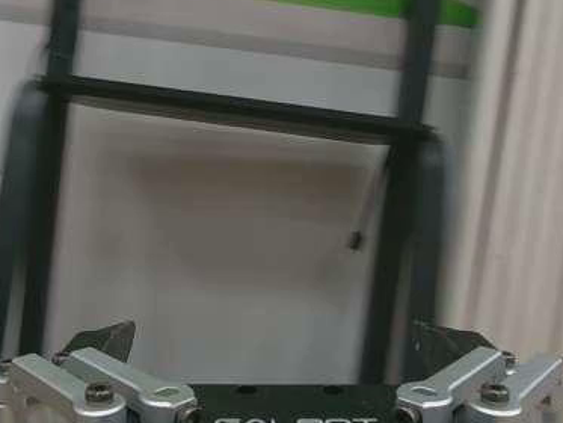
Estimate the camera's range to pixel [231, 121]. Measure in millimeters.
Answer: ~796 millimeters
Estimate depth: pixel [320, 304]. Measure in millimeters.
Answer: ~1023 millimeters
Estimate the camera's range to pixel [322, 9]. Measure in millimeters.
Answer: ~969 millimeters
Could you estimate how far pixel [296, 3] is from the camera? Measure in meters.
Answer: ~0.964 meters
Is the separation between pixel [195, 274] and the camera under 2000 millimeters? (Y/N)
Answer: Y
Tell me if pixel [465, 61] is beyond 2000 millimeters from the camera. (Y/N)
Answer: N
